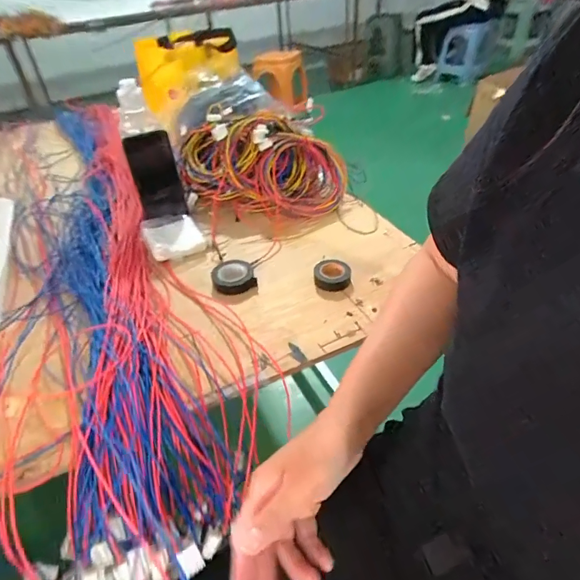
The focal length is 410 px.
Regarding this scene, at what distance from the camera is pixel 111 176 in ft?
2.756

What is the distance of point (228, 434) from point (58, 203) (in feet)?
1.652

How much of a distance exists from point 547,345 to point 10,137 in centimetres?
131.7

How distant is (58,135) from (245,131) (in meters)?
0.639

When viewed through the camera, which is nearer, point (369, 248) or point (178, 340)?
point (178, 340)

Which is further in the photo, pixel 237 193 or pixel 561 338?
pixel 237 193

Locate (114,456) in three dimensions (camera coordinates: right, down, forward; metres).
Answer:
(-0.175, 0.165, 0.406)

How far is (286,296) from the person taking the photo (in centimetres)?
58.1

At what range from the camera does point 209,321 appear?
536 mm

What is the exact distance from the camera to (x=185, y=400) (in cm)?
45.0

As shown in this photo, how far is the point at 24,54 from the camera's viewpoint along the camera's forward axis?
5.945ft

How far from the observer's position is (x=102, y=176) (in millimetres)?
813

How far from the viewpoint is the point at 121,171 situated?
887 millimetres

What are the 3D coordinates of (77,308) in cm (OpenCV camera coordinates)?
(-29.7, 2.5, 56.7)

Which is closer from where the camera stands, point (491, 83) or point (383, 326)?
point (383, 326)

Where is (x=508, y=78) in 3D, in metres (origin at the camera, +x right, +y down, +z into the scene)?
(0.865, -0.837, 1.626)

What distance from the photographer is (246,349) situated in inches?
19.79

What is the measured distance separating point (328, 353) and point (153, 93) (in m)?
0.814

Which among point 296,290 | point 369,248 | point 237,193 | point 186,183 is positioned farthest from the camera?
point 186,183

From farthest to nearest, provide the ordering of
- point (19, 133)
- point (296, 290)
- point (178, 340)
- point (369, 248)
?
1. point (19, 133)
2. point (369, 248)
3. point (296, 290)
4. point (178, 340)

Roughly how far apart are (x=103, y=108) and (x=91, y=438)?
93.7 centimetres

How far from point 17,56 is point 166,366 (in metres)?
2.077

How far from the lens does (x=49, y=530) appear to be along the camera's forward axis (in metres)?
0.650
